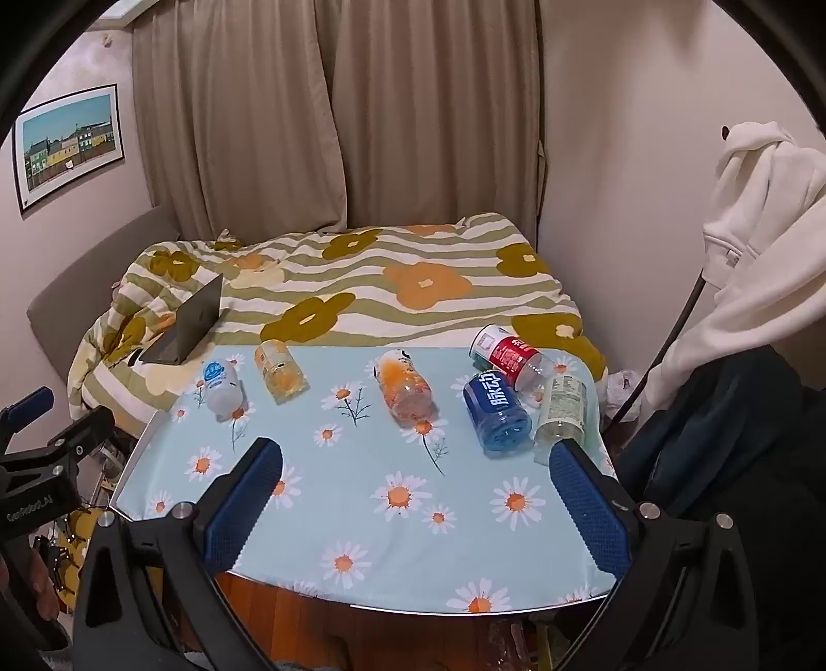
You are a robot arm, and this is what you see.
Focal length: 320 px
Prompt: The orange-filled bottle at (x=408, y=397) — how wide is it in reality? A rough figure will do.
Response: 0.06 metres

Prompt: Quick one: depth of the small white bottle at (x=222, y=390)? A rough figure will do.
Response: 0.41 metres

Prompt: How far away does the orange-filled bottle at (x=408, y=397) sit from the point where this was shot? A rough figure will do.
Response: 0.39 metres

